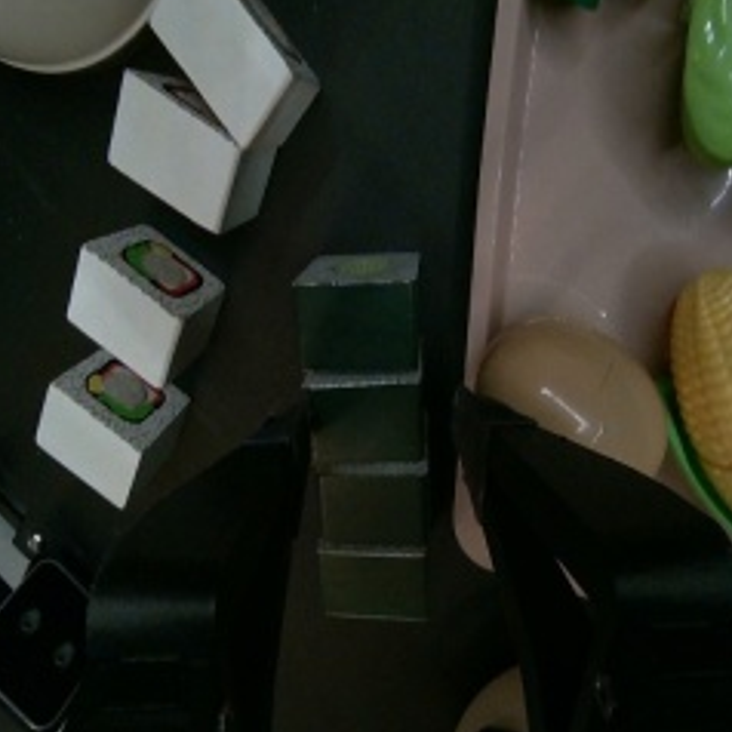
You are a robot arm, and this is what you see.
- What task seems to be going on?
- The gripper seems to be stacking dark green sushi-like blocks or picking from the stack.
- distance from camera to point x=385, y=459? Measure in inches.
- approximately 6.0 inches
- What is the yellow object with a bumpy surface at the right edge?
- It looks like a toy ear of corn.
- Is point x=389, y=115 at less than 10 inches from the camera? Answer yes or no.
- yes
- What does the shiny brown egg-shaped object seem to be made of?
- Smooth, glossy plastic
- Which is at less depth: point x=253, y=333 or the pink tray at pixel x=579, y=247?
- the pink tray at pixel x=579, y=247
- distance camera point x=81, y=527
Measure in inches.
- approximately 8.9 inches
